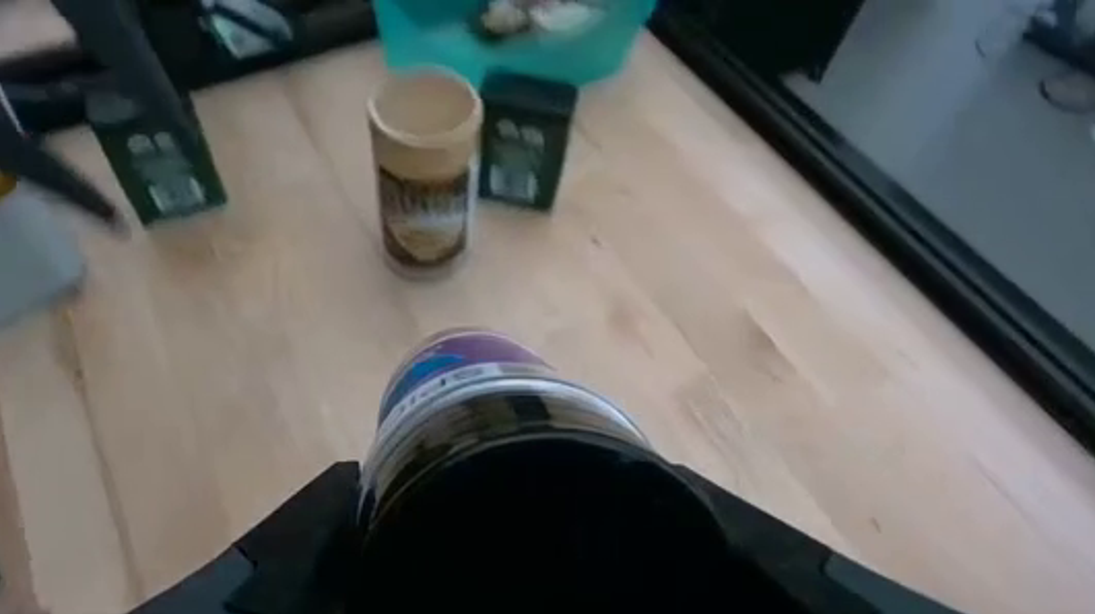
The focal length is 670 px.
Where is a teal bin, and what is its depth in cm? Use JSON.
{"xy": [535, 52], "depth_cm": 45.6}
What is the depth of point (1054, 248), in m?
1.548
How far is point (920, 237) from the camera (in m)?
0.420
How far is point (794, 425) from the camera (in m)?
0.373
